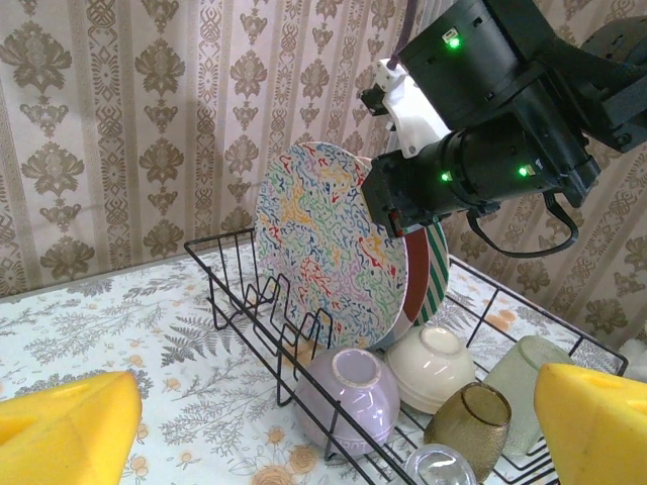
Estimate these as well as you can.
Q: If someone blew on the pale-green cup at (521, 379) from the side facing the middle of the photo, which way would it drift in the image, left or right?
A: right
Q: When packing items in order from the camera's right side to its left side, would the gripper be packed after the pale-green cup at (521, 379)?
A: yes
